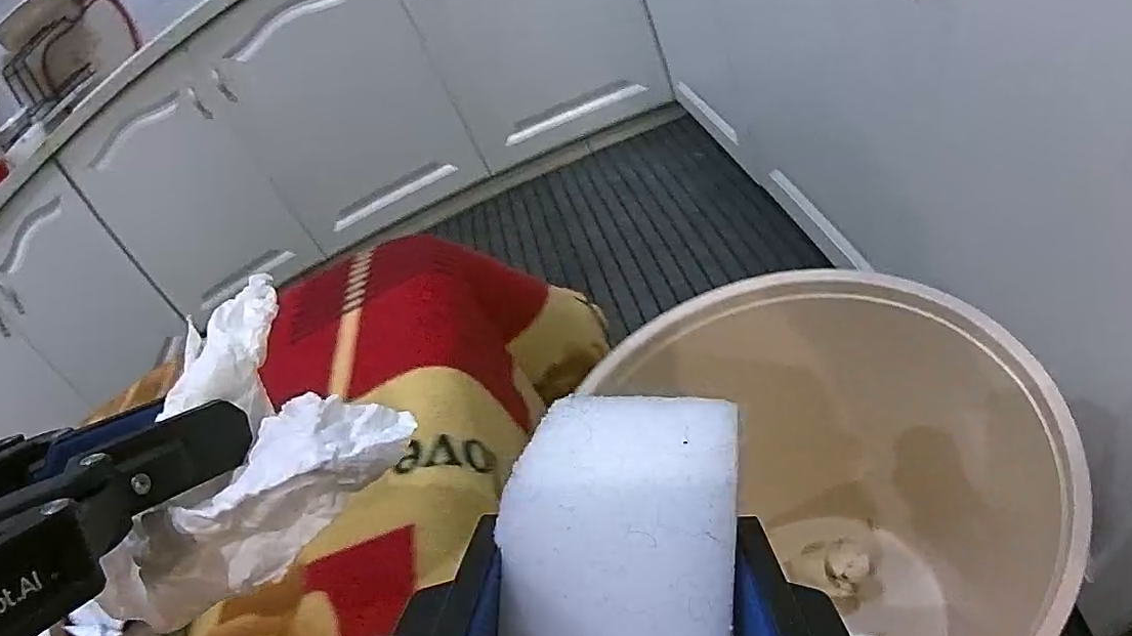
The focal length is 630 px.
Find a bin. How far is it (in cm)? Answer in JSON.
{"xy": [1053, 428], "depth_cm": 23.8}
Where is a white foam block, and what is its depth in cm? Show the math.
Location: (623, 551)
Opposite edges: (501, 556), (735, 564)
Span in pixels = √((735 - 501)² + (564 - 556)²) = 234 px
Actual span ≈ 3.9 cm
Distance from the camera = focal length · actual span / span in pixels = 630 · 3.9 / 234 = 10.5 cm
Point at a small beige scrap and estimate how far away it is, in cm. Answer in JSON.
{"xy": [838, 556], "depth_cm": 44.3}
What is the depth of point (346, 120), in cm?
121.0
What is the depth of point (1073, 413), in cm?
41.7
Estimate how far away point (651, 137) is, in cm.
138.1
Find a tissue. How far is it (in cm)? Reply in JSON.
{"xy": [295, 469], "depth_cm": 12.4}
